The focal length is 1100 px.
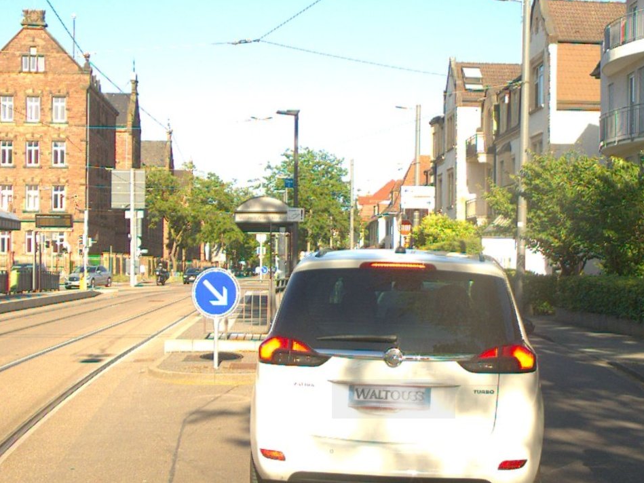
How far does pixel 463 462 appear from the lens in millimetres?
6119

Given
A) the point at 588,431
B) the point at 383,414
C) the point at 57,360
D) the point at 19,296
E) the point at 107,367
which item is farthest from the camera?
the point at 19,296

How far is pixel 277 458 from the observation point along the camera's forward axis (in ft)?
20.7

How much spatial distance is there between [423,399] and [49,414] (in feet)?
20.4

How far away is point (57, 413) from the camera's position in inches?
448

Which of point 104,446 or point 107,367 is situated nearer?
point 104,446

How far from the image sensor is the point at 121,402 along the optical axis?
12310 mm

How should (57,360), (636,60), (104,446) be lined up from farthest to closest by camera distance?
(636,60) > (57,360) > (104,446)

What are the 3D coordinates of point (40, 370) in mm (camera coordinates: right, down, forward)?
(-4127, 1800, 16127)

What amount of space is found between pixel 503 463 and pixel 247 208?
2570 cm

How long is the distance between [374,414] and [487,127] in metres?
61.3

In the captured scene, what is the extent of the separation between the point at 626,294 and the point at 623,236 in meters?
3.68

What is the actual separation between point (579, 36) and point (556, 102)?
10.2 ft

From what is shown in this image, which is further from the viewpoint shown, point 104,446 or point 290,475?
point 104,446

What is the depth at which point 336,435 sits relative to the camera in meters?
6.29

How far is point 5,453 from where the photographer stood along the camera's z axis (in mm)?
9115

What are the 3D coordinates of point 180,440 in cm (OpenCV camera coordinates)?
(-124, 167, 964)

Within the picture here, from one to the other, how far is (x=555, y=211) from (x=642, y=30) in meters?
9.07

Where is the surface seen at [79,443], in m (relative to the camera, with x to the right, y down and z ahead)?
(-2.09, 1.66, 9.45)

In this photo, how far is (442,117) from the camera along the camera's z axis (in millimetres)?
75145

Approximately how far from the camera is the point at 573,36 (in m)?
50.0

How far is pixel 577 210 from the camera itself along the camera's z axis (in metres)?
30.1

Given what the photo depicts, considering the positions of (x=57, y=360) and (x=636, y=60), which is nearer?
(x=57, y=360)
